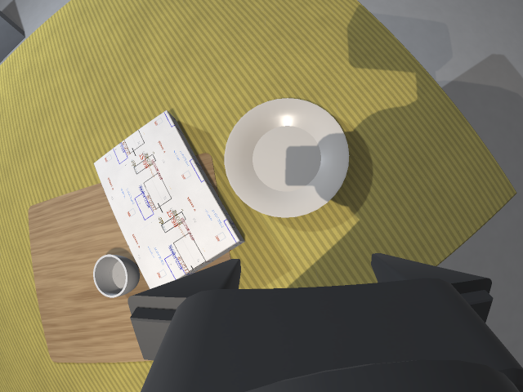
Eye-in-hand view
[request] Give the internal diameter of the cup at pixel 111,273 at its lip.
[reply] 5 centimetres
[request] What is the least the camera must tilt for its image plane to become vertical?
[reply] 77 deg
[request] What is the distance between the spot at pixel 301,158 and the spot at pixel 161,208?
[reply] 20 centimetres
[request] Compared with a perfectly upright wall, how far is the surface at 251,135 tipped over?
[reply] 66 deg
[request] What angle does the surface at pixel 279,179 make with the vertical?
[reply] 90 deg
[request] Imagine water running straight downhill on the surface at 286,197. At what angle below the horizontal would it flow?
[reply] 25 deg
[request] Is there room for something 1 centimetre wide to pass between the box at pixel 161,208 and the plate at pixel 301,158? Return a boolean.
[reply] true
